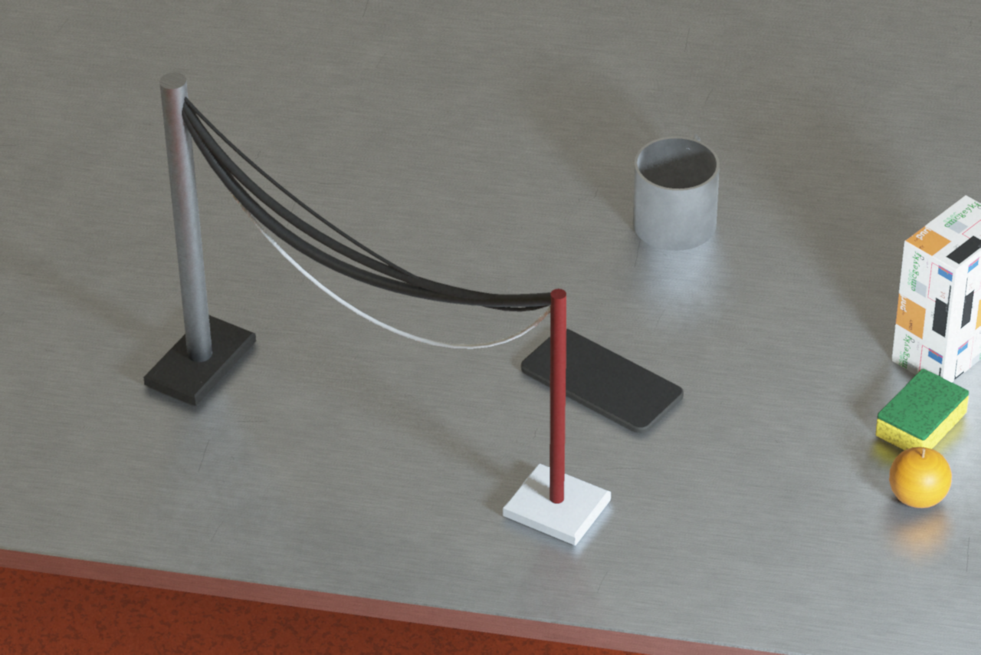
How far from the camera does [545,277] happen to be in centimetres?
332.5

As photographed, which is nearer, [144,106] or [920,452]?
[920,452]

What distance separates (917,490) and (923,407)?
12.5 cm

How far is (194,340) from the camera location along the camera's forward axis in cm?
319.0

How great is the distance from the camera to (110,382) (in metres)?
3.21

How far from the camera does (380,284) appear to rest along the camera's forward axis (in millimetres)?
2993

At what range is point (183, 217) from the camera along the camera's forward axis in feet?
10.10

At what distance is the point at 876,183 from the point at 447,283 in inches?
19.59

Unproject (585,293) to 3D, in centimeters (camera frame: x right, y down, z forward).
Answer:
(10.1, -3.6, 330.5)

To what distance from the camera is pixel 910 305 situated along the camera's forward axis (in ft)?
10.36

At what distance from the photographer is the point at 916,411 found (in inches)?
122.98

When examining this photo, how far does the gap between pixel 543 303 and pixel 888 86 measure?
827 millimetres

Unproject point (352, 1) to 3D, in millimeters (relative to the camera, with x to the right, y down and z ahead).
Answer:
(-164, -386, 3690)

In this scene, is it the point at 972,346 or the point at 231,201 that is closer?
the point at 972,346

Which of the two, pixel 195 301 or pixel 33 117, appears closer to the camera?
pixel 195 301

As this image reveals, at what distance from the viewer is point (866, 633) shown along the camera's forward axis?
2.95 m

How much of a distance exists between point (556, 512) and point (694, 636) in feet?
0.65
